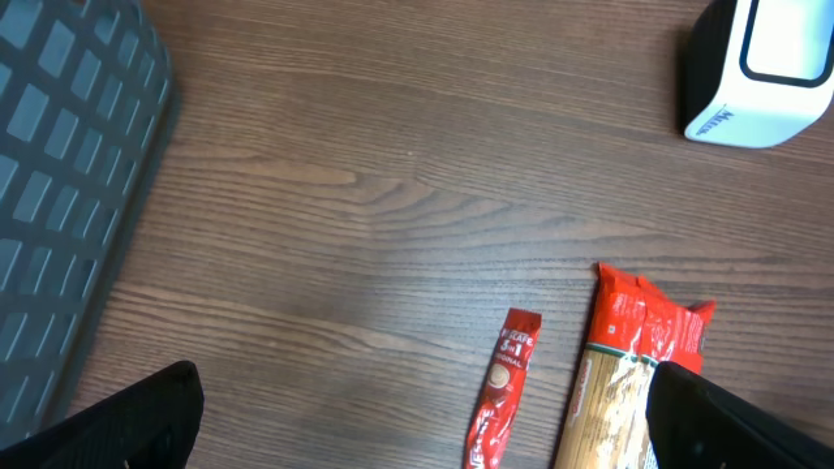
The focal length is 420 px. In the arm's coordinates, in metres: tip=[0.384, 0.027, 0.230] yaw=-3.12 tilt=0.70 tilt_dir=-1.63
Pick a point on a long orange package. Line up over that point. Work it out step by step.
Long orange package: at (488, 438)
Spot straight below the gripper: (397, 355)
Offset right in the image ≈ 0.066 m
Offset up in the image ≈ -0.057 m
Image right, in the arm's axes = (cos(yaw), sin(yaw)) = (cos(-3.12), sin(-3.12)) = (-1.000, -0.022)
Image up, in the arm's axes = (-sin(yaw), cos(yaw)) = (0.022, -1.000)
Move = offset right × image right + offset up × image up = 0.066 × (-1.000, -0.022) + (-0.057) × (0.022, -1.000) = (-0.067, 0.056) m
Target = tip + move = (0.384, 0.027) + (-0.067, 0.056) = (0.317, 0.083) m
Distance to move = √((-0.067)² + 0.056²) = 0.087 m
Lined up before moving (within 0.02 m)? 0.087 ≥ 0.02, so no
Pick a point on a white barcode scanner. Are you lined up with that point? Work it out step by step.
White barcode scanner: at (760, 59)
Spot straight below the gripper: (397, 355)
Offset right in the image ≈ 0.271 m
Offset up in the image ≈ 0.221 m
Image right, in the arm's axes = (cos(yaw), sin(yaw)) = (cos(-3.12), sin(-3.12)) = (-1.000, -0.022)
Image up, in the arm's axes = (-sin(yaw), cos(yaw)) = (0.022, -1.000)
Move = offset right × image right + offset up × image up = 0.271 × (-1.000, -0.022) + 0.221 × (0.022, -1.000) = (-0.266, -0.227) m
Target = tip + move = (0.384, 0.027) + (-0.266, -0.227) = (0.118, -0.200) m
Distance to move = √((-0.266)² + (-0.227)²) = 0.350 m
Lined up (within 0.02 m)? 0.350 ≥ 0.02, so no
